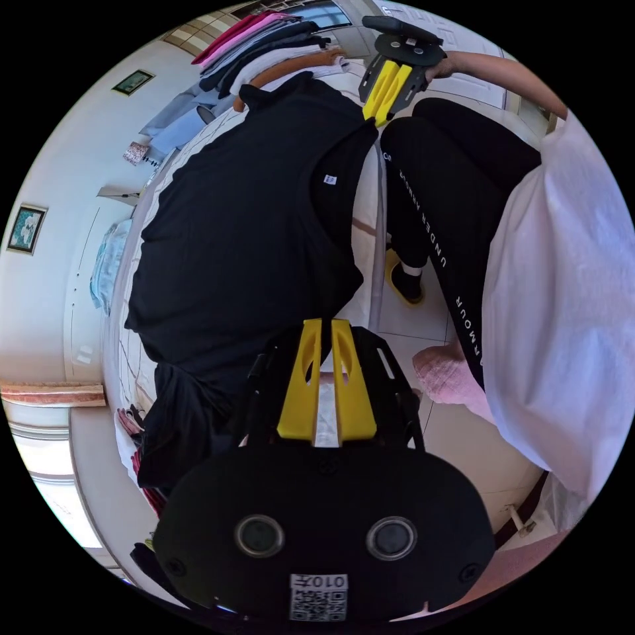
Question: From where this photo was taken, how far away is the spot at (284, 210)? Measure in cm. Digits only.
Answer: 18.6

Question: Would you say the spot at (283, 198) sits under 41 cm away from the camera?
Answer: Yep

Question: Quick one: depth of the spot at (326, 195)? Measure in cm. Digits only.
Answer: 18.8

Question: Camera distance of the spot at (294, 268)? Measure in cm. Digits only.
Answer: 18.8

